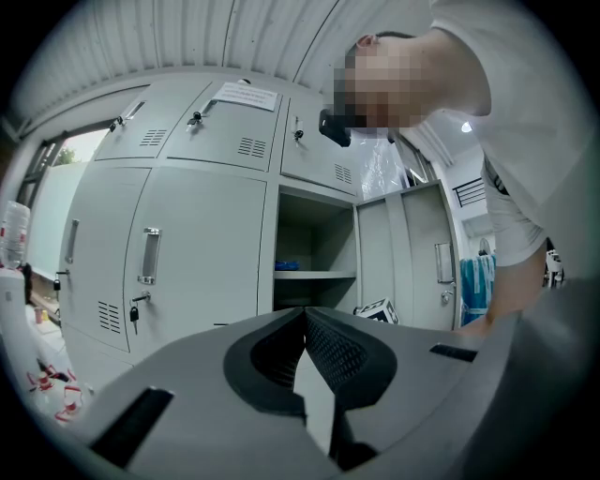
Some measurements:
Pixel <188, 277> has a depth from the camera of 22.3 centimeters.
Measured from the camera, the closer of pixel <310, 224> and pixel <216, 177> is pixel <216, 177>.
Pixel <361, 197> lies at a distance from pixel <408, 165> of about 338.8 centimeters.
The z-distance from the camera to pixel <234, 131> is 31.2 centimeters.
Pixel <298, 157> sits 37.0 centimeters from the camera.
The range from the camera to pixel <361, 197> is 45.0 centimeters.
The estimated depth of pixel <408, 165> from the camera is 252.9 centimeters.
